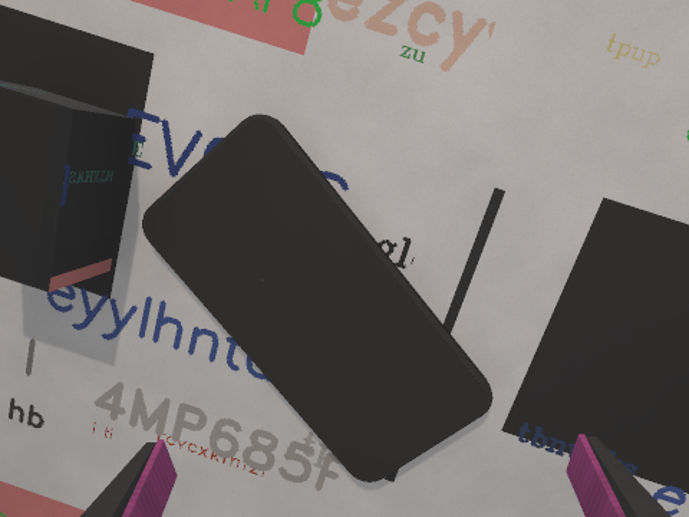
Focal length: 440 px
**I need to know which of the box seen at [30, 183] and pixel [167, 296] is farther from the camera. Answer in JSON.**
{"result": "pixel [167, 296]"}

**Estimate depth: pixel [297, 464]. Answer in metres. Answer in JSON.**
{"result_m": 0.209}

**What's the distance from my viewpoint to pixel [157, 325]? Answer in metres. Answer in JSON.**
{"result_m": 0.204}

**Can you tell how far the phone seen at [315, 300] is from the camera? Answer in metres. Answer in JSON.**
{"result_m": 0.181}

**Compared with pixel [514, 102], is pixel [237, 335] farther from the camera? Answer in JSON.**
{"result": true}

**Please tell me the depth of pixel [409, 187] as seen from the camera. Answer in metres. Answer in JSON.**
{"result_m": 0.174}

